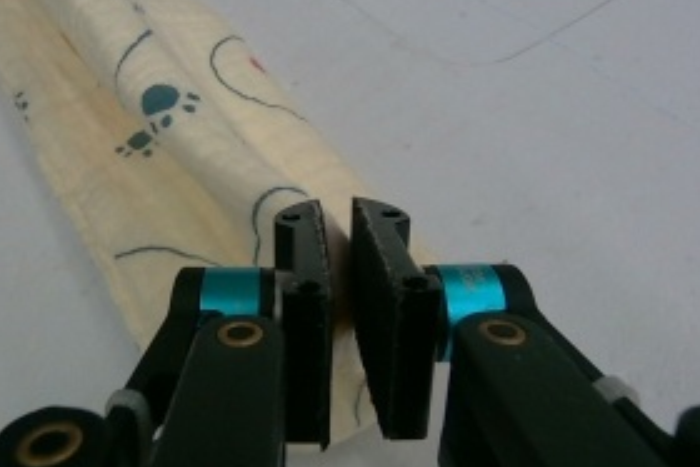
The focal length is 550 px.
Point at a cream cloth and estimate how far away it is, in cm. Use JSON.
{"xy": [181, 151], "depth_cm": 15.6}
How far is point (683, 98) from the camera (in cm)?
16.9
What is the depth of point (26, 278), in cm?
17.4
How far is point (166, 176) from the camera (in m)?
0.174
